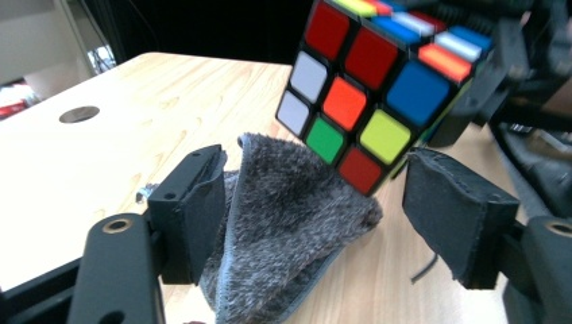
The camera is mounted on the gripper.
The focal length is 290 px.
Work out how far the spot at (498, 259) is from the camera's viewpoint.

66 mm.

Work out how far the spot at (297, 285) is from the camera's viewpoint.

189 mm.

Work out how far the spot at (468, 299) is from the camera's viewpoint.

191 mm.

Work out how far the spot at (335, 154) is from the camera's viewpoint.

150 mm.

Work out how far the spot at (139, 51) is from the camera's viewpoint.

1371 mm.

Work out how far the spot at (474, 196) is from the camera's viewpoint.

67 mm.

